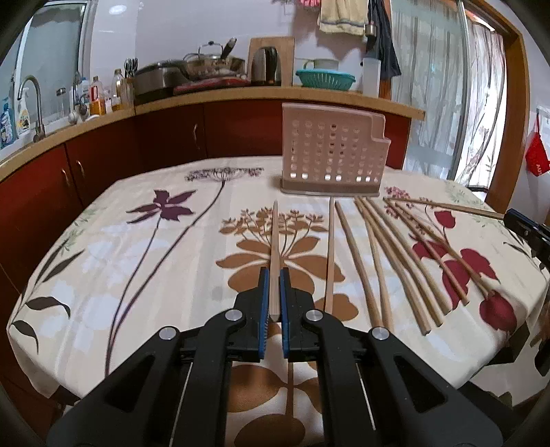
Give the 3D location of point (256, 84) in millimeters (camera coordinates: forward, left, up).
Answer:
(832, 82, 638)

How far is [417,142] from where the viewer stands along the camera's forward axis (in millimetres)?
1190

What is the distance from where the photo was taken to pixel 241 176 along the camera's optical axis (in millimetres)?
414

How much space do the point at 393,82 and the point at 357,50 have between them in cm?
38.2

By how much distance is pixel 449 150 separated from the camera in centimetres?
111.8

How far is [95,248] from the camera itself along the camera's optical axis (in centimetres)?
22.2

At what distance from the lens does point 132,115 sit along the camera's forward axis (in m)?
0.674

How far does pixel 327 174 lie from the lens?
1.087ft

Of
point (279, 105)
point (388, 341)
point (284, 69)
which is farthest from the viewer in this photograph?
point (284, 69)

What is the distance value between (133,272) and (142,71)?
108.6 cm

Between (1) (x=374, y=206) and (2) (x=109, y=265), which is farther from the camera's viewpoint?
(1) (x=374, y=206)

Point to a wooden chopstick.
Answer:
(274, 248)

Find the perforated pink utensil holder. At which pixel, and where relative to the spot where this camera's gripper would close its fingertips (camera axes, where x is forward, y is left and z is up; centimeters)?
(331,154), offset (18.1, -9.0, 14.0)

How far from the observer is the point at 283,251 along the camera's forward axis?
23.6 centimetres

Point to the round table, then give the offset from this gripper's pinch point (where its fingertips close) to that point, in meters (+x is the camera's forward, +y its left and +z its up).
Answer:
(144, 248), offset (0.100, 0.164, 0.002)

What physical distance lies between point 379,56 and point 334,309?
47.58 inches

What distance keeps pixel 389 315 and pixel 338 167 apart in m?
0.239

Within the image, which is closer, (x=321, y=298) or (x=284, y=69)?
(x=321, y=298)

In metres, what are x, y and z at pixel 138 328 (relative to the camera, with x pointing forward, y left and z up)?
(0.142, 0.121, -0.094)

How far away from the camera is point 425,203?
1.126 feet

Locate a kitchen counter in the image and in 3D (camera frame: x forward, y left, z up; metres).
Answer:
[240,92], at (0.601, 0.113, 0.427)
